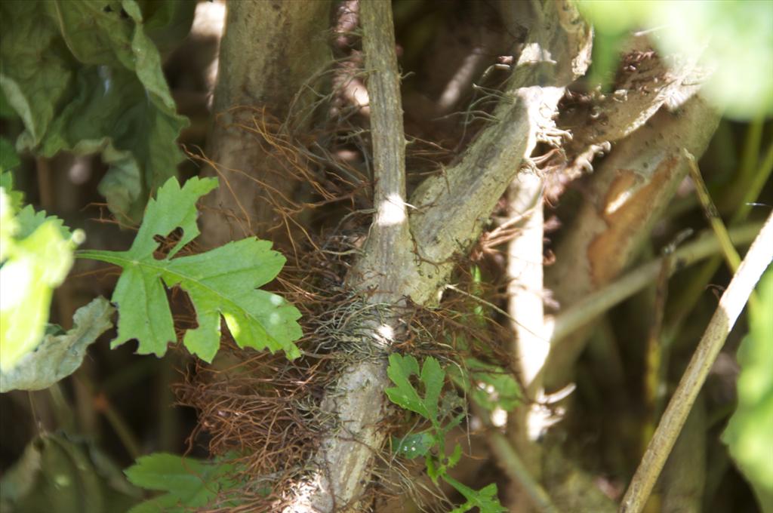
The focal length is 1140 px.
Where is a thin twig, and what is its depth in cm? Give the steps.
Location: (640, 282)
Endpoints: (553, 327), (758, 223)
Size in the image = √((758 - 553)² + (327 - 223)²) = 230 px
Physical size ≈ 8.8 cm
Distance from the camera = focal length · physical size / size in the image = 1140 · 8.8 / 230 = 43.6 cm
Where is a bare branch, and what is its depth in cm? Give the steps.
Location: (623, 213)
Endpoints: (544, 380), (693, 97)
Size in the image = √((693 - 544)² + (380 - 97)²) = 320 px
Physical size ≈ 11.6 cm
Distance from the camera = focal length · physical size / size in the image = 1140 · 11.6 / 320 = 41.3 cm
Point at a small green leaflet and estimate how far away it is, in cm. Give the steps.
Location: (199, 281)
Endpoints: (78, 252), (298, 337)
Size in the image = √((298 - 78)² + (337 - 252)²) = 236 px
Physical size ≈ 7.0 cm
Distance from the camera = focal length · physical size / size in the image = 1140 · 7.0 / 236 = 33.8 cm
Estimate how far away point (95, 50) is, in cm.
39.4
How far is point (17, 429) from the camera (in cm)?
48.8
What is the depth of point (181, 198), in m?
0.346
